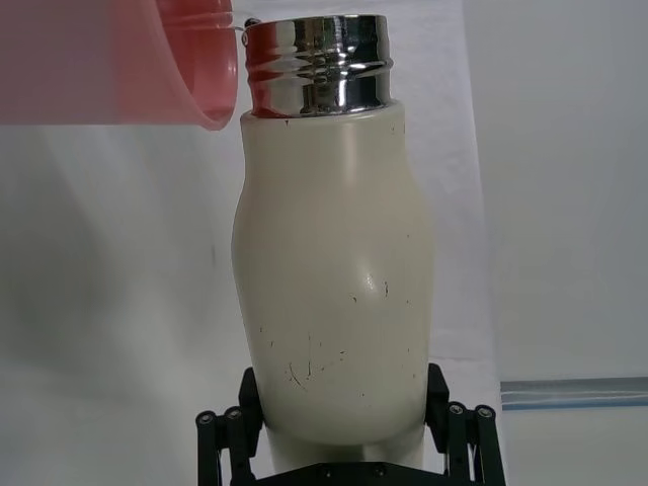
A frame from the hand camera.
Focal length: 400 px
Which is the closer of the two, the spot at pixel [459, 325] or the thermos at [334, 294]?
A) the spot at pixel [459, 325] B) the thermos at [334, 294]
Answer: B) the thermos at [334, 294]
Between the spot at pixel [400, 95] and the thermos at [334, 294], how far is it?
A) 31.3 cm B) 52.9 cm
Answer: B) 52.9 cm
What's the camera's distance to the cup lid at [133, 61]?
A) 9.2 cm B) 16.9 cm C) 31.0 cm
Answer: A) 9.2 cm
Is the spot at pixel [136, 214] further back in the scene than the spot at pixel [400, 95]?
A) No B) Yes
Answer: A) No
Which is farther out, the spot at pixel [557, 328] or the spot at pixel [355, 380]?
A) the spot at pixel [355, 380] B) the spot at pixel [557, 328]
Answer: B) the spot at pixel [557, 328]
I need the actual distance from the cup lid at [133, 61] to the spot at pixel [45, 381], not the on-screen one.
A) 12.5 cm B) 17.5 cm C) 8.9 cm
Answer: A) 12.5 cm
